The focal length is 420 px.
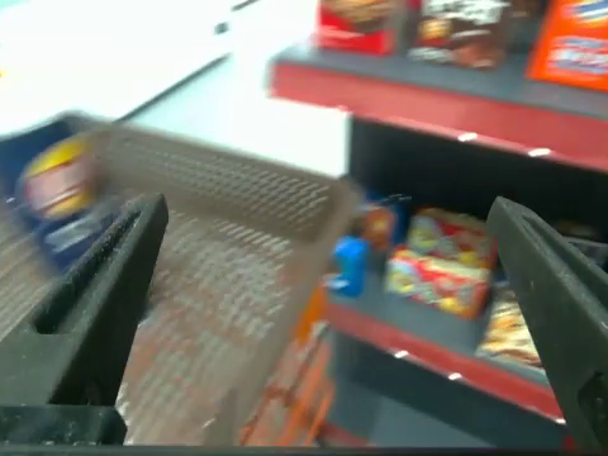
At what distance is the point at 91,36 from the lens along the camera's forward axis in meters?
1.619

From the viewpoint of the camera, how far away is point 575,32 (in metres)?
0.399

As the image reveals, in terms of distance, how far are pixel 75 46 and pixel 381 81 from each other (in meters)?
1.559

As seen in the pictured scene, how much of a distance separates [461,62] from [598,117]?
14.3 centimetres

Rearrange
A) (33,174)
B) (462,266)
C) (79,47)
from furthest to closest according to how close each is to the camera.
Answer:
(79,47) → (462,266) → (33,174)

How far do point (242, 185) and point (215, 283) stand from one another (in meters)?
0.102

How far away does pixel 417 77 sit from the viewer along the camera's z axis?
441 millimetres

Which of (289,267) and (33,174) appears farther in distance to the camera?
(289,267)

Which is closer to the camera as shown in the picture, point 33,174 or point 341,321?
point 33,174

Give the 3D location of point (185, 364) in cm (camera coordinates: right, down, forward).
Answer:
(-10.0, 11.6, 35.6)

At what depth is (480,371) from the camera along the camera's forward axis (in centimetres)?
64.6

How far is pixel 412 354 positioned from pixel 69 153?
0.604 metres

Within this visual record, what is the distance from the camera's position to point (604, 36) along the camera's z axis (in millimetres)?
392

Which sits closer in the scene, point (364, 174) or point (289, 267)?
point (289, 267)

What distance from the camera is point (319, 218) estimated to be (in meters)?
0.417

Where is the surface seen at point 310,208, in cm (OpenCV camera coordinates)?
(0.7, -1.9, 41.6)

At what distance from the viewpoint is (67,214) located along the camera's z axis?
26.7cm

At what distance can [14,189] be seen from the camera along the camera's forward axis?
242mm

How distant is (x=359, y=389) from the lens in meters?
0.945

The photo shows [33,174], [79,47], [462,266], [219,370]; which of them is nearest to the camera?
[33,174]

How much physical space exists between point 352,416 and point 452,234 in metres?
0.460

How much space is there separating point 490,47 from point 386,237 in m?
0.386

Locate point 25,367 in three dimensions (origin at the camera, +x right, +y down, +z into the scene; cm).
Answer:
(-4.9, 2.5, 7.3)
